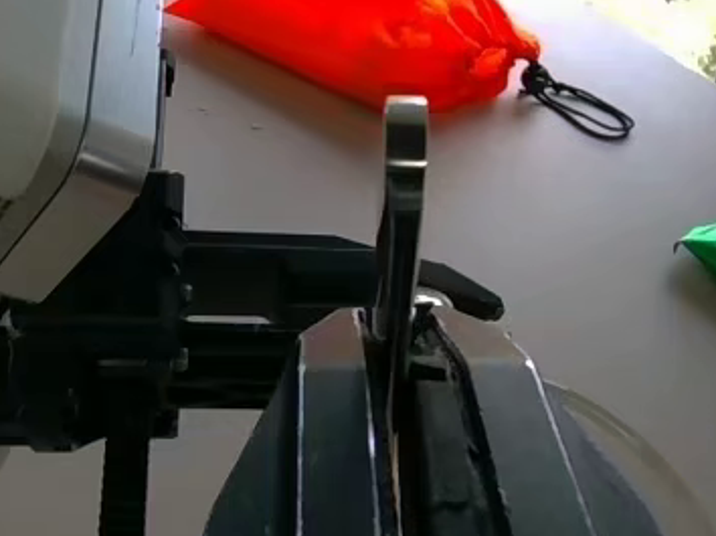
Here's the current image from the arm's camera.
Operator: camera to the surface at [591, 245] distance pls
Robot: 42.1 centimetres
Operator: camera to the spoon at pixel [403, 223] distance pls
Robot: 7.6 centimetres
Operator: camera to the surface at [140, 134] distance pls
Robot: 11.8 centimetres
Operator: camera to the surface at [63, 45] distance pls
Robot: 11.3 centimetres
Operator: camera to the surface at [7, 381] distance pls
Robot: 15.0 centimetres
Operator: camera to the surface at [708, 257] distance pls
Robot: 41.3 centimetres
